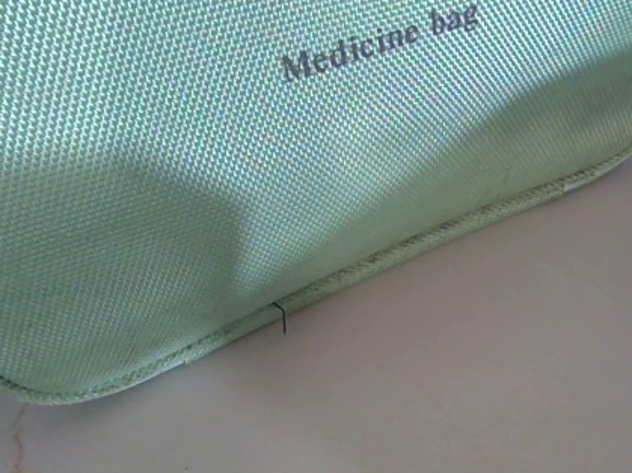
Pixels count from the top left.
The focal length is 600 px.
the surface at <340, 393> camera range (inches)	7.2
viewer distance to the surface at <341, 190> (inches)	6.7
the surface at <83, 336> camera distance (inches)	6.4
